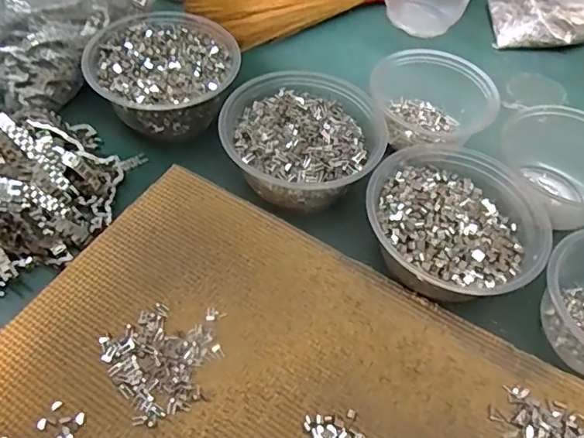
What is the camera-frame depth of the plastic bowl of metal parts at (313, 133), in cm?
46.8
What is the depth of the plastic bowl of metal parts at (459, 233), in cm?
42.4
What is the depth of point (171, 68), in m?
0.475
